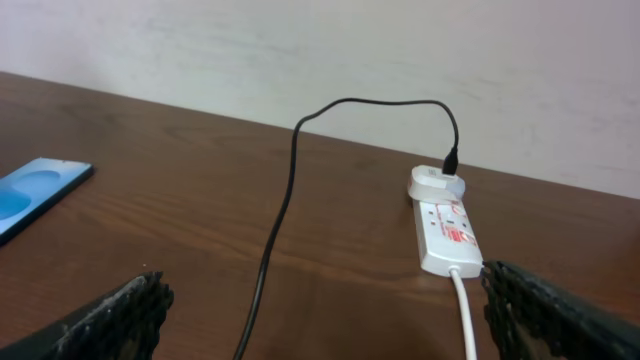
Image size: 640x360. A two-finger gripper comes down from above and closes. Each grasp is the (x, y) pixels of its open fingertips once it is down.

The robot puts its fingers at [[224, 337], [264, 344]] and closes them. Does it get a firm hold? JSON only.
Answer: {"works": false, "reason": "slips"}

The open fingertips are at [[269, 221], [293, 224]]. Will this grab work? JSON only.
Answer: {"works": false, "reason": "off_balance"}

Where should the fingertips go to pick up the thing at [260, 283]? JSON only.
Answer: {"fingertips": [[256, 245], [283, 249]]}

